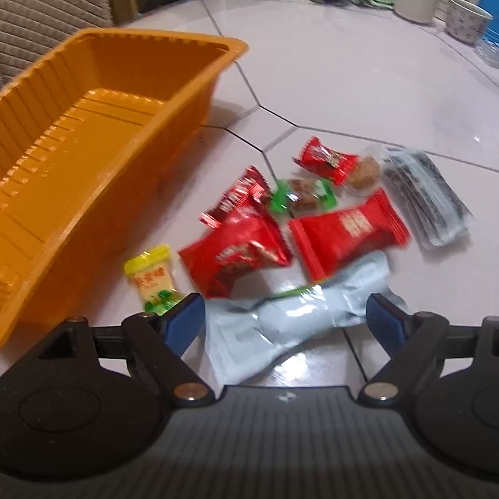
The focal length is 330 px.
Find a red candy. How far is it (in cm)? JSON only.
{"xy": [329, 239], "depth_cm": 18.8}
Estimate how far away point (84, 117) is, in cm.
27.0
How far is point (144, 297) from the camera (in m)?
0.169
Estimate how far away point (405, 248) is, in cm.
21.6
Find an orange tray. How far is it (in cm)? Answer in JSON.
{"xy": [59, 163], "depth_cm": 23.5}
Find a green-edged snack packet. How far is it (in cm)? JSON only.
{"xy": [295, 194], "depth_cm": 21.3}
